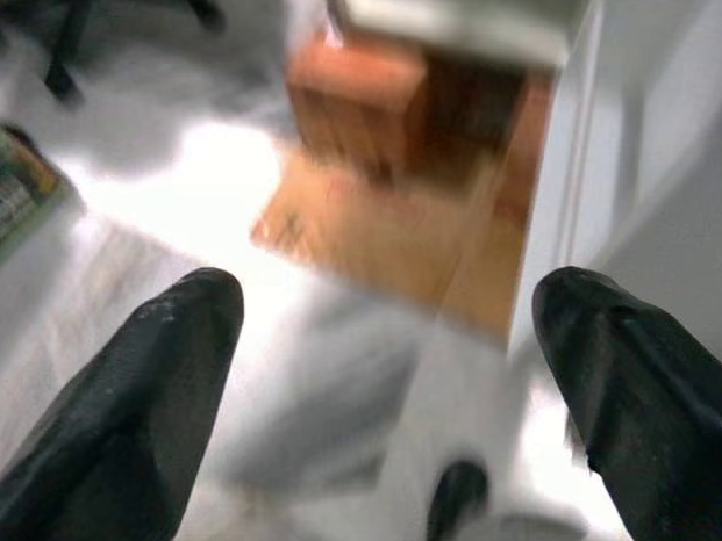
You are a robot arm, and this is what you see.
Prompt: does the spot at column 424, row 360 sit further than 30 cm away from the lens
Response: Yep.

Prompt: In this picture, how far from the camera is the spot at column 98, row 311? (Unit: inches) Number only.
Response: 32

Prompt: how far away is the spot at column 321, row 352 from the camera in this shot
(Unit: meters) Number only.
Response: 0.75

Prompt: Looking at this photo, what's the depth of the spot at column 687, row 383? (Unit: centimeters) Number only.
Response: 6

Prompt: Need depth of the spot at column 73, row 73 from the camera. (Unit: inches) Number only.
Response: 40

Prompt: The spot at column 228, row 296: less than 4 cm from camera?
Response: Nope.

